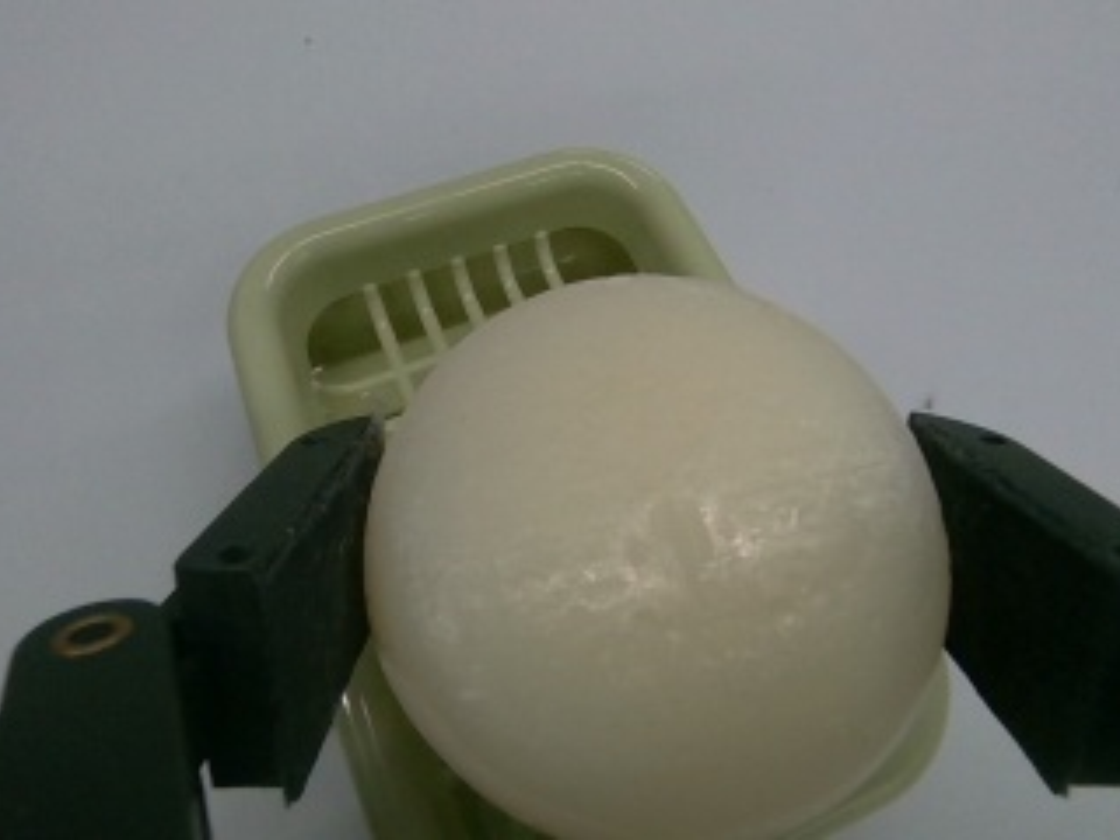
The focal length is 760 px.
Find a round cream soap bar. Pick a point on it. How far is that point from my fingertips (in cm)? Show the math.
Where the fingertips would meet: at (628, 470), depth ≈ 11.4 cm
Round cream soap bar: at (659, 565), depth ≈ 7.2 cm
Forward = object depth - fingertip depth = 7.2 - 11.4 = -4.2 cm
Right of the fingertips ≈ -0.1 cm
Down from the fingertips ≈ 0.6 cm
Straight-line distance = √(forward² + right² + down²) = √((-4.2)² + (-0.1)² + 0.6²) = 4.2 cm
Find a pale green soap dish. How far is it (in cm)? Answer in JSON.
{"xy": [369, 288], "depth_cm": 14.2}
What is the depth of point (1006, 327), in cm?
17.2
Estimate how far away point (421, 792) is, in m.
0.099
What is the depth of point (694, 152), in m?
0.189
